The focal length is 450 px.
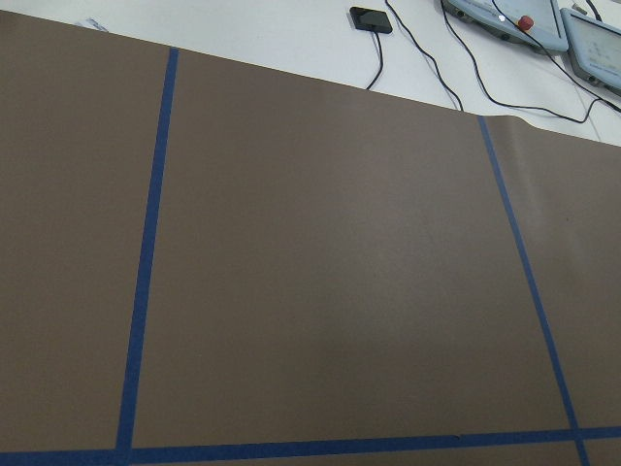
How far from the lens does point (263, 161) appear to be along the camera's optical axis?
45.3 centimetres

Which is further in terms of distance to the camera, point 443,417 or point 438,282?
point 438,282

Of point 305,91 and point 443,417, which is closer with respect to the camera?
point 443,417

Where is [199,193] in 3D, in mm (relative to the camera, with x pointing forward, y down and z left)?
(413, -38, 102)

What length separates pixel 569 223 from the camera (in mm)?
564

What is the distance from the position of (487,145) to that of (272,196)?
0.314 m

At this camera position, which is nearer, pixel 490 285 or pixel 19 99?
pixel 19 99

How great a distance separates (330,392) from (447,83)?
0.640 meters

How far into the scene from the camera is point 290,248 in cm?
41.8

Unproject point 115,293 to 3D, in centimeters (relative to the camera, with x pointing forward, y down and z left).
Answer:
(34.8, 4.5, 15.0)

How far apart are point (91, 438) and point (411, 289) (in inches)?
11.59

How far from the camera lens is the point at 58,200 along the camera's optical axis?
367mm

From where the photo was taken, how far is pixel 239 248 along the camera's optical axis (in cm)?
40.0

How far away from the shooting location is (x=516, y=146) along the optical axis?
1.970 ft

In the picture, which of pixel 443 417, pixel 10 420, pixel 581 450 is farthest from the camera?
pixel 581 450

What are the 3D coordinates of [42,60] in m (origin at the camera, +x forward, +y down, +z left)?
(0.423, -0.164, 0.253)

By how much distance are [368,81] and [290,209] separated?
0.393 m

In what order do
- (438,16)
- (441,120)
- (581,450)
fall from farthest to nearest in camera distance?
(438,16)
(441,120)
(581,450)

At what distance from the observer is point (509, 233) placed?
52.2cm

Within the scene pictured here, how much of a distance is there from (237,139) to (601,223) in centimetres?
47.8

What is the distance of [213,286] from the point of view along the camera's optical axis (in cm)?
37.6

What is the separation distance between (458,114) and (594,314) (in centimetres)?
29.2

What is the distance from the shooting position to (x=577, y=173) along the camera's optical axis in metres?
0.620
